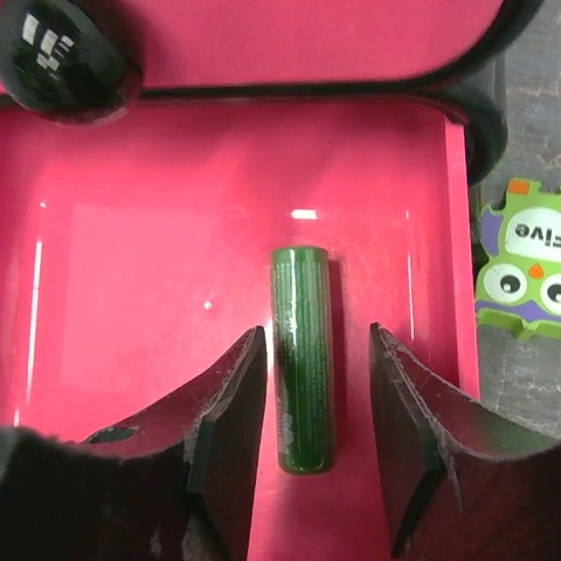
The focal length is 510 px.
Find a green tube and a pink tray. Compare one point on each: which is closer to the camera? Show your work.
Green tube: at (298, 274), depth ≈ 15.4 cm
Pink tray: at (112, 224), depth ≈ 18.7 cm
Depths: 15.4 < 18.7
Closer to the camera: green tube
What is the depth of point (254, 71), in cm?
12.2
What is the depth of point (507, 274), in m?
0.212
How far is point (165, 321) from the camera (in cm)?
17.7
